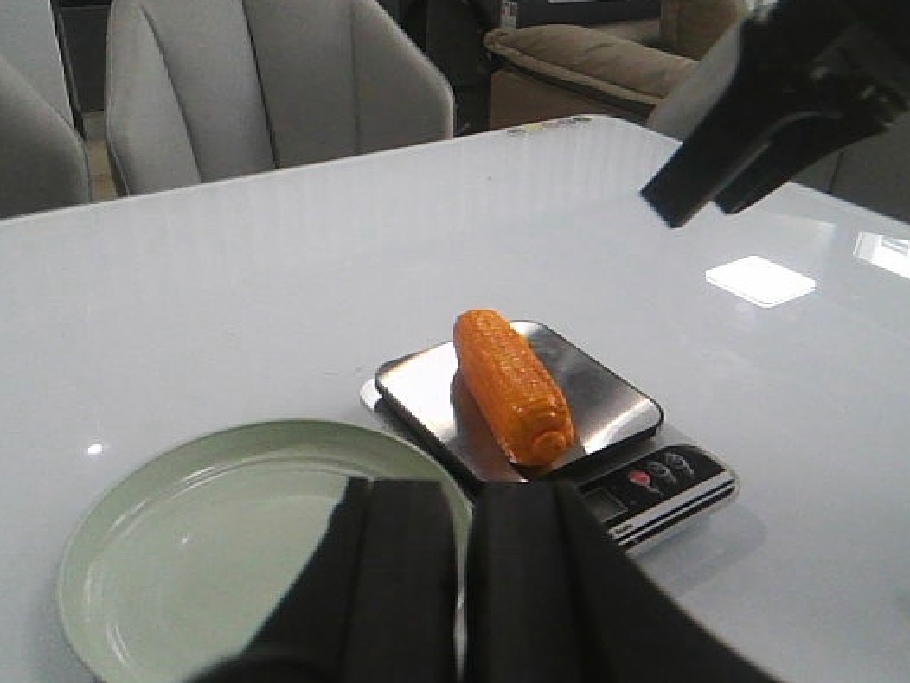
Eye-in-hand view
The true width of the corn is 1.6 inches.
